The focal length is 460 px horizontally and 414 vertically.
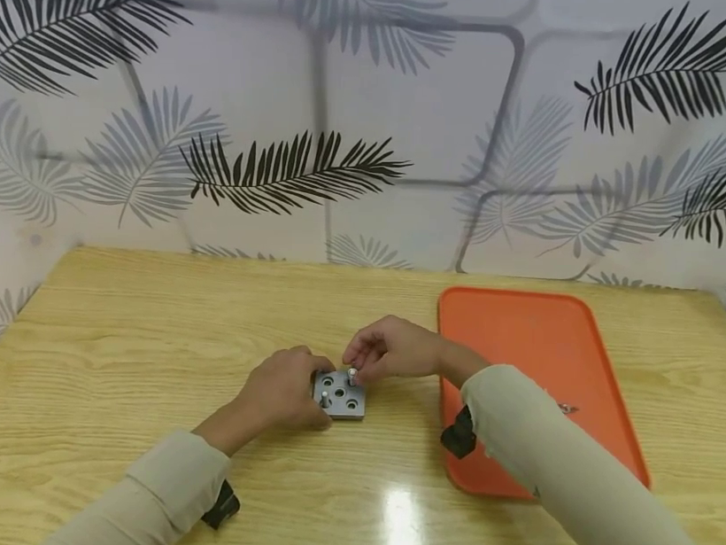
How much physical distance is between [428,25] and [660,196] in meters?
0.345

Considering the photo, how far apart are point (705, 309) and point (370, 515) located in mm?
586

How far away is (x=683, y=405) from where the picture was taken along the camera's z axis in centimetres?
55.6

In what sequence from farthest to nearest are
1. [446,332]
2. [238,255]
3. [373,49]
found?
[238,255] → [446,332] → [373,49]

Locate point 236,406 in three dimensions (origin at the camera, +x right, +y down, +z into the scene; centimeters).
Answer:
(-11.6, 13.6, 42.8)

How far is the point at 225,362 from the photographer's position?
1.926ft

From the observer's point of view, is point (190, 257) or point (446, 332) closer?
point (446, 332)

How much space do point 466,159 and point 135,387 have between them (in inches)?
19.30

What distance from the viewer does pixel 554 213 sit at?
0.583 metres

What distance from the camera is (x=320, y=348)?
59.1 centimetres

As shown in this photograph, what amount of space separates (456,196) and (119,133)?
40.1 centimetres

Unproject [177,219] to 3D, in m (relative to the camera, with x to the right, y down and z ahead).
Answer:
(-0.252, -0.080, 0.637)

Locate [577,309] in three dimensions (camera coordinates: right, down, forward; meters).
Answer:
(0.304, 0.057, 0.636)

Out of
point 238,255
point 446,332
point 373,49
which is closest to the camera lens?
point 373,49

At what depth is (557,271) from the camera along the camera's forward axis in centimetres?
67.2

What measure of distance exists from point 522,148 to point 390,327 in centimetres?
26.5

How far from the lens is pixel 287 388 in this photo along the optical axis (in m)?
0.449

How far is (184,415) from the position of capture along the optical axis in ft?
1.766

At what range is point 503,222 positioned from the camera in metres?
0.602

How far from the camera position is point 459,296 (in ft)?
2.142

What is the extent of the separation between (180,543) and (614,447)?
462 mm

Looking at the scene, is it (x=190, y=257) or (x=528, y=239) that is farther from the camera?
(x=190, y=257)

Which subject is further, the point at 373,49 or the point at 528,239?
the point at 528,239
